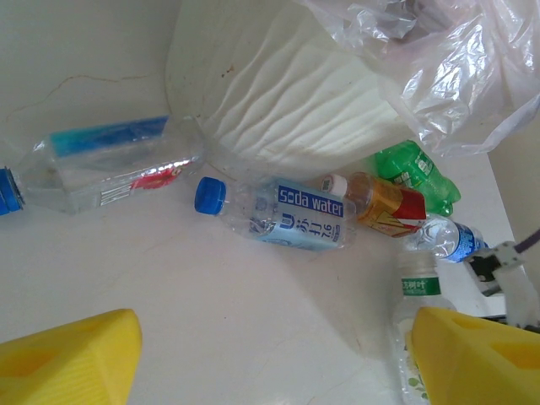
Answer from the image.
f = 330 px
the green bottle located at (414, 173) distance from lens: 41.7 cm.
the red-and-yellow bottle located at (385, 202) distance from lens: 36.8 cm.
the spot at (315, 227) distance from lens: 31.0 cm.
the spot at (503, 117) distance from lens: 15.8 cm.
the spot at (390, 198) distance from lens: 37.2 cm.
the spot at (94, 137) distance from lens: 23.8 cm.
